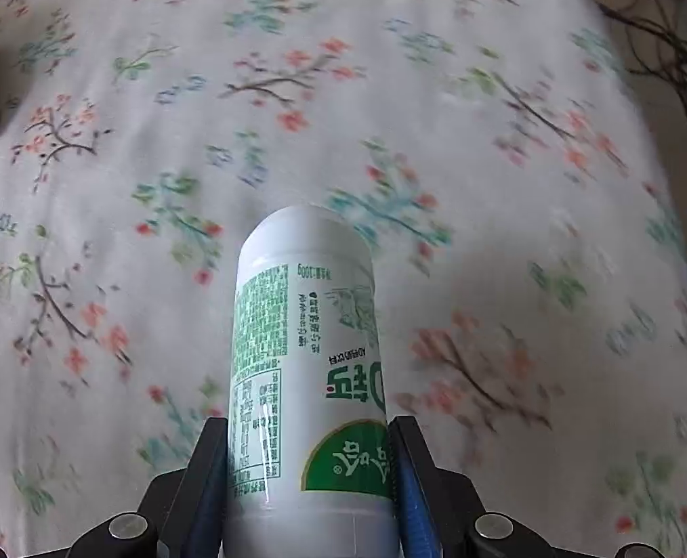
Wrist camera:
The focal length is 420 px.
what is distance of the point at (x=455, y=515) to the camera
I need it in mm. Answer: 72 millimetres
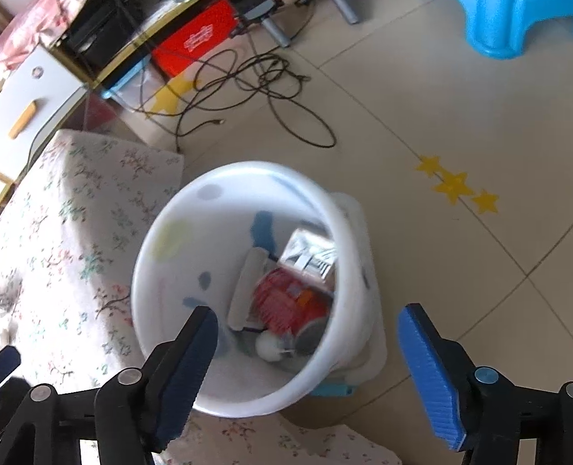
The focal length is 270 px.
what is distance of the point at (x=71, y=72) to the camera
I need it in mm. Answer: 566 millimetres
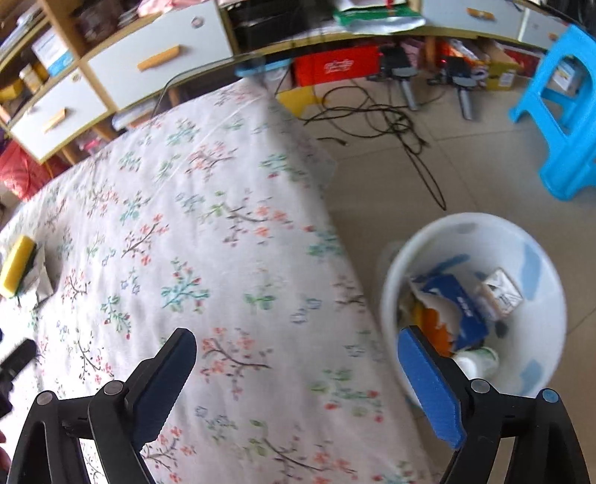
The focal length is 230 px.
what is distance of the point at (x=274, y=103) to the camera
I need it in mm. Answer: 270 millimetres
